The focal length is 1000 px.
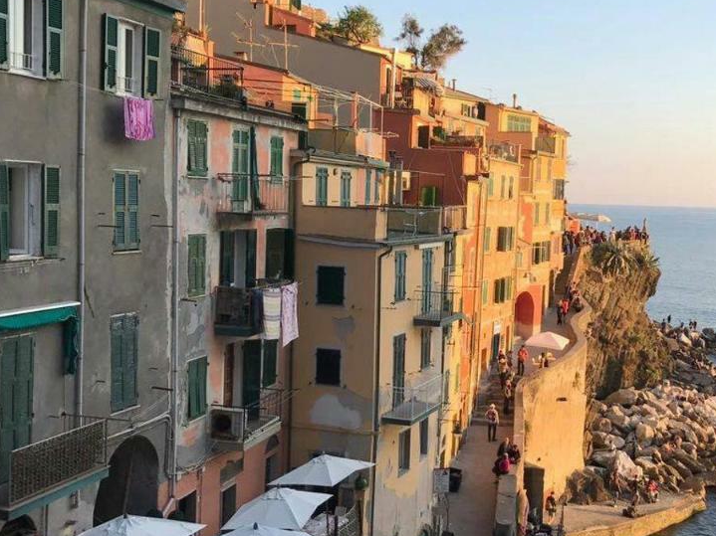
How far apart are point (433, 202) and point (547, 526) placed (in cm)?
1654

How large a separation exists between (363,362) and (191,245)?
7719 mm

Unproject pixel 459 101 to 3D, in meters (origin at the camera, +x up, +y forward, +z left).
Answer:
(11.46, 68.32, -7.00)

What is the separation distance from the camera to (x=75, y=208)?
2069 cm

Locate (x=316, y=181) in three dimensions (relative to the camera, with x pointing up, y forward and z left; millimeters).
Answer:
(2730, 31648, 1297)

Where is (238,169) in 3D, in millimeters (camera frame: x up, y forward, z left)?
(2646, 27149, 3179)

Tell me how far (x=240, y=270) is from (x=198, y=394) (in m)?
3.87

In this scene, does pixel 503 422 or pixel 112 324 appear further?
pixel 503 422

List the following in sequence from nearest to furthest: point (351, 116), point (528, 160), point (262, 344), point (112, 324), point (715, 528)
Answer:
point (112, 324) → point (262, 344) → point (351, 116) → point (715, 528) → point (528, 160)

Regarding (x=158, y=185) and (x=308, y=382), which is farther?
(x=308, y=382)

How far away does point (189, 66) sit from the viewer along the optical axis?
92.1 ft

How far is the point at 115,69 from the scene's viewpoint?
21.5m

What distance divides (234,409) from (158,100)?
820 cm

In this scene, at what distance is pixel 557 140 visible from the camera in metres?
77.4

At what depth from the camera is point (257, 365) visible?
28451mm

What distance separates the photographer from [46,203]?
1963 centimetres

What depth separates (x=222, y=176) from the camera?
86.0 feet

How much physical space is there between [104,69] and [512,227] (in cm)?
4014

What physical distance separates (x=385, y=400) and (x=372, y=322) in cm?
264

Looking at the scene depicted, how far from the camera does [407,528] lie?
34267 mm

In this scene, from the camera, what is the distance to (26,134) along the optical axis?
19.1 m

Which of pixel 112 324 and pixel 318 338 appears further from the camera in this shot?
pixel 318 338

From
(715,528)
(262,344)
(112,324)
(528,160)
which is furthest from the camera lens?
(528,160)
